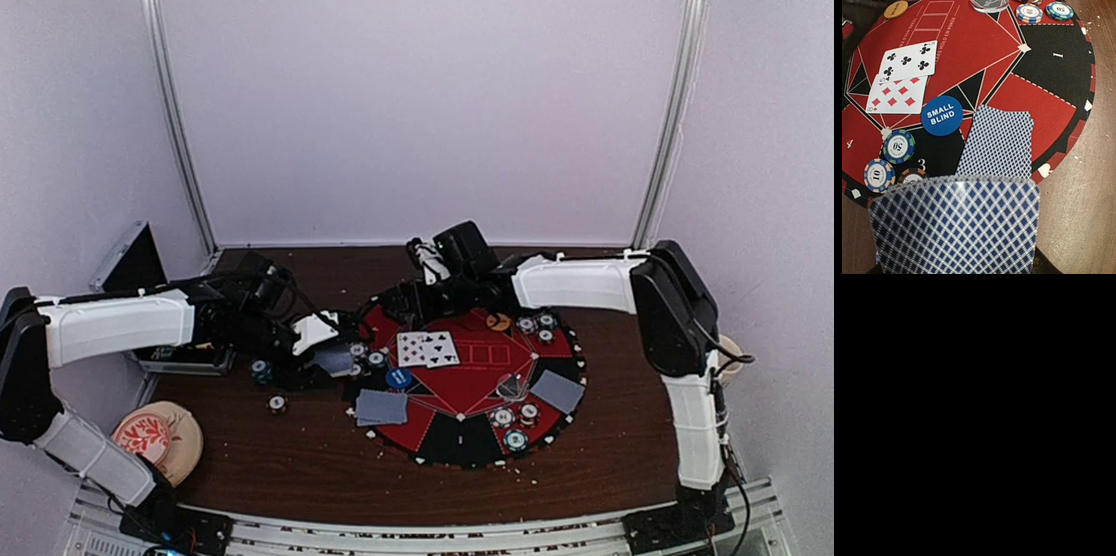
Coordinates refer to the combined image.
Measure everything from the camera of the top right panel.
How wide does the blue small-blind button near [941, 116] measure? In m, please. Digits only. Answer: 0.049
